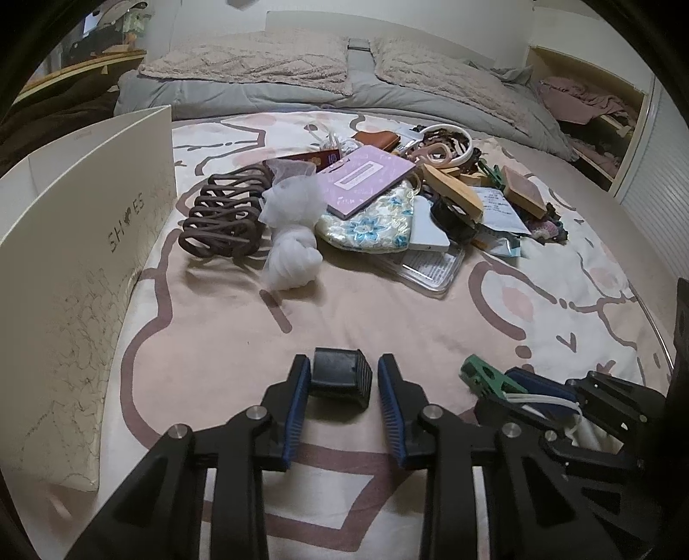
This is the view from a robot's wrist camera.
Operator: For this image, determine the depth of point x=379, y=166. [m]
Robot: 0.222 meters.
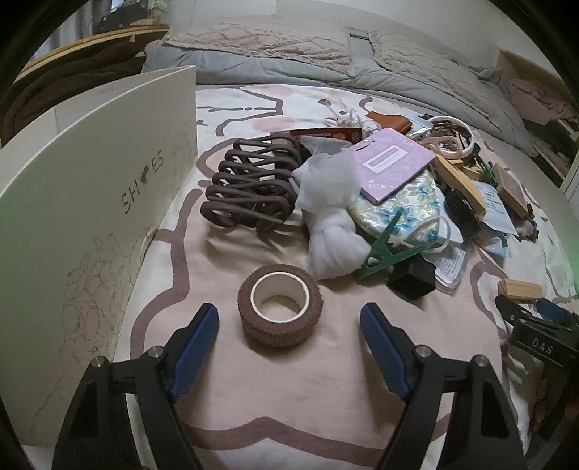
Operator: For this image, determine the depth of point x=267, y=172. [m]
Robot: 0.146 meters.
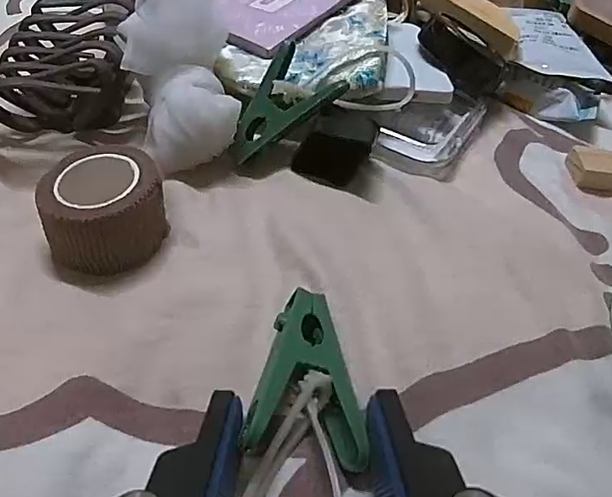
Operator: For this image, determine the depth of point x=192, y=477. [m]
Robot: 0.087 meters.
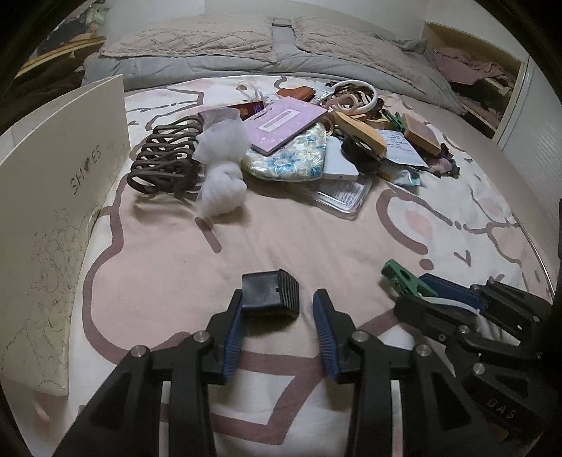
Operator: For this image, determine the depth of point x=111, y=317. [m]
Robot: 0.100 meters.
